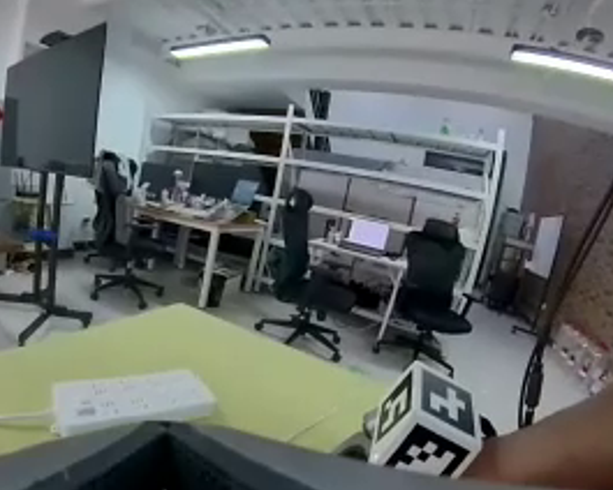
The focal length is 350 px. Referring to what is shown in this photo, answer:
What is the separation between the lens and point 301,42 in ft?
11.96

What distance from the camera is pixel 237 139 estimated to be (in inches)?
201.18

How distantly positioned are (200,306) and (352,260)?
1532mm

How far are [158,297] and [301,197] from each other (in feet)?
4.77

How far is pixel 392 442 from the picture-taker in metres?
0.26

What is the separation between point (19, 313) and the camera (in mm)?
1737

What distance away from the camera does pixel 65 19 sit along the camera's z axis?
2547 mm

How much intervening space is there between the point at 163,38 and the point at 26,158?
3329 millimetres

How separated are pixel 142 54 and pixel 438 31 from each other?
328.5 centimetres

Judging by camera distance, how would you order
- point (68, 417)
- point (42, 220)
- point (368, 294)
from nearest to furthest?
point (68, 417), point (42, 220), point (368, 294)

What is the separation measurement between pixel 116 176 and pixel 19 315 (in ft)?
4.18

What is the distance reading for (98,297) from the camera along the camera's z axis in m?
2.38

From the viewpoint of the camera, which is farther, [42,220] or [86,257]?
[86,257]

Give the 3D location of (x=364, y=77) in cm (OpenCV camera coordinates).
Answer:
(69.4, -176.0, 376.9)

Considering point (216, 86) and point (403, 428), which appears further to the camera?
point (216, 86)

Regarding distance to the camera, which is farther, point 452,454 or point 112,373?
point 112,373

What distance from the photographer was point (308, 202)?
2.81m

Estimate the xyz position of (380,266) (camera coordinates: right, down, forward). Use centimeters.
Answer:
(73.6, 21.3, 367.7)

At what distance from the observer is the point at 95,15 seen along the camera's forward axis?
113.22 inches

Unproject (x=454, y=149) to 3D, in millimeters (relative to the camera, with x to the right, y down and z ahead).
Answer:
(1476, -914, 3572)

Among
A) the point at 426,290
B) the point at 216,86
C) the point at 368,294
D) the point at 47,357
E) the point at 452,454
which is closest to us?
the point at 452,454

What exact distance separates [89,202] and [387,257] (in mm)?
3086

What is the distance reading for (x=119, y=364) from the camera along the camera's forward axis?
0.50 meters
